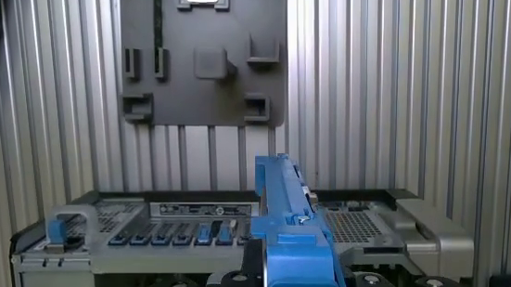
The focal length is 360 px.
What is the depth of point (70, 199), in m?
0.491
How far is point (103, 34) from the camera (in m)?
0.464
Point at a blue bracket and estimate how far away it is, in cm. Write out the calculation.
Location: (305, 273)
Edge pixels: (266, 259), (333, 247)
Size in pixels = sqrt((333 - 266)^2 + (259 - 247)^2) = 68 px
Actual size: about 1.9 cm
Depth = focal length * actual size / size in pixels = 360 * 1.9 / 68 = 10.1 cm
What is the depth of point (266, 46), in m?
0.458
